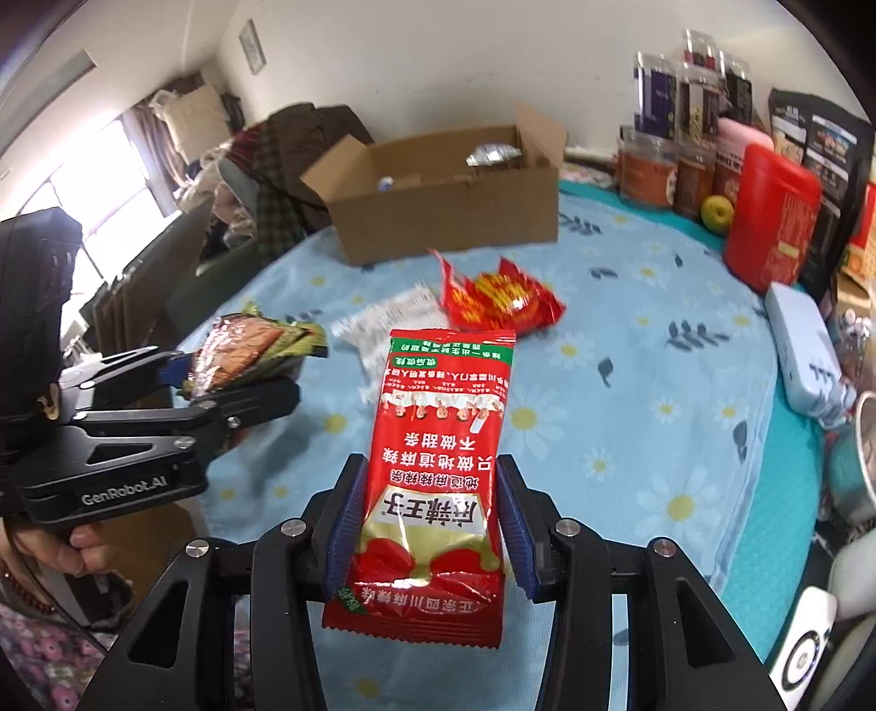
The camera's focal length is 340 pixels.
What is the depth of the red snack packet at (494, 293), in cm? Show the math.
True size: about 8.4 cm
Edges: (442, 289), (559, 300)
Size in the image = sqrt((559 - 442)^2 + (300 - 289)^2) = 118 px
Depth = focal length * true size / size in the image = 340 * 8.4 / 118 = 24.2 cm
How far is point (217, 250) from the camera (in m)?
1.468
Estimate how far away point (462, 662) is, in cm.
11.4
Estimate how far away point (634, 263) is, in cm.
27.5
